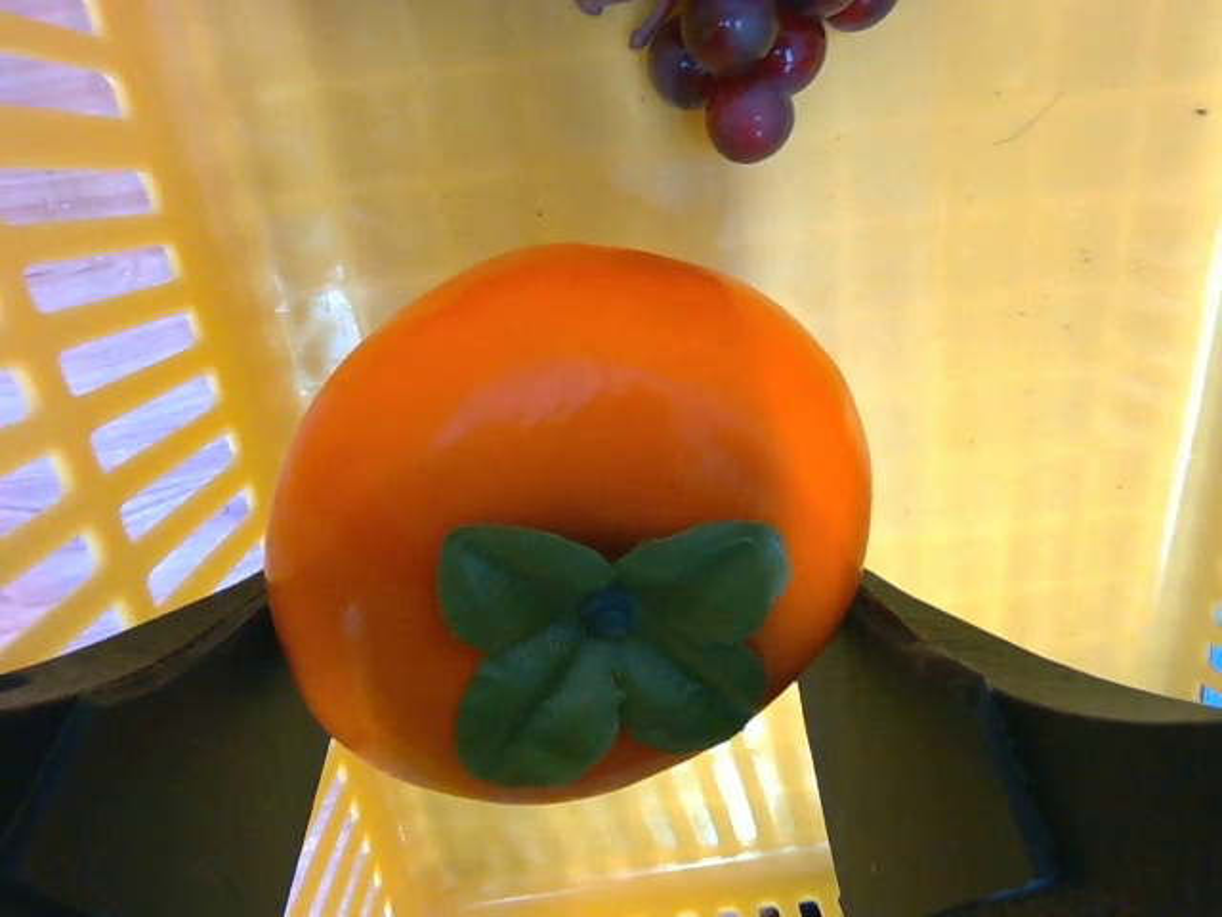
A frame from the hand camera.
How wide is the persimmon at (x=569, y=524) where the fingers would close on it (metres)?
0.082
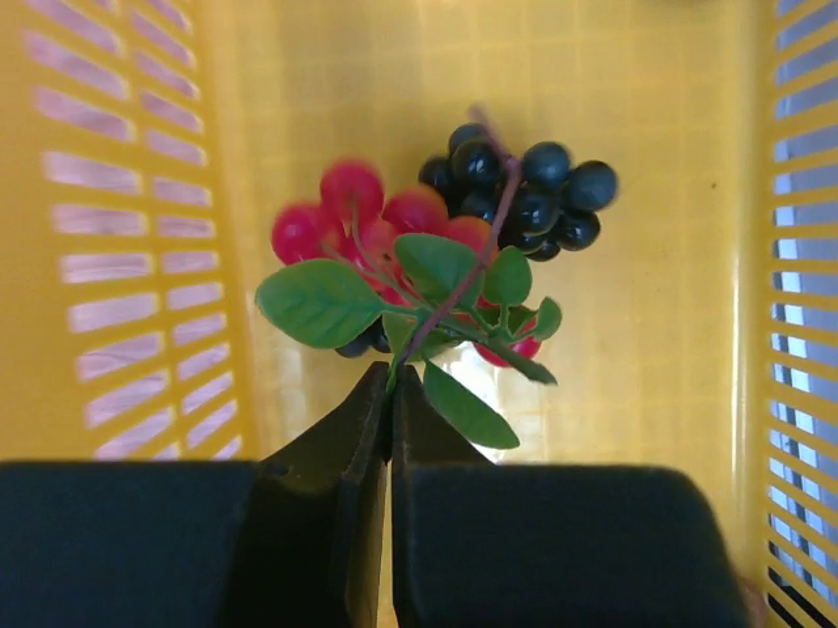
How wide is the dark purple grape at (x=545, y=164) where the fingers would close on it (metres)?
0.019
